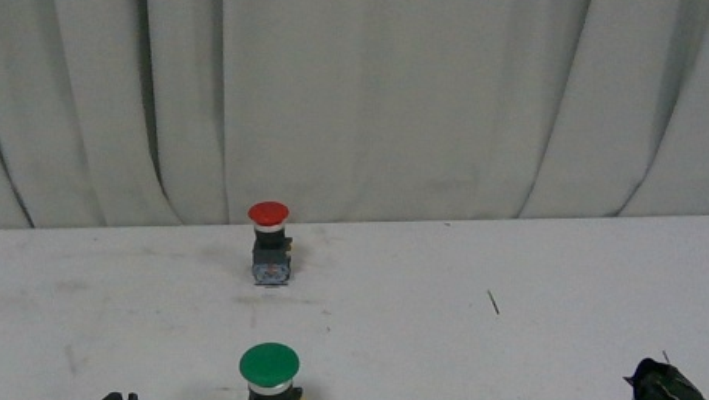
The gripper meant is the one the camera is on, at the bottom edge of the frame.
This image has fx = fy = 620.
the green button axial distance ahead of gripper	23.1 centimeters
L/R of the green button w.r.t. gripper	left
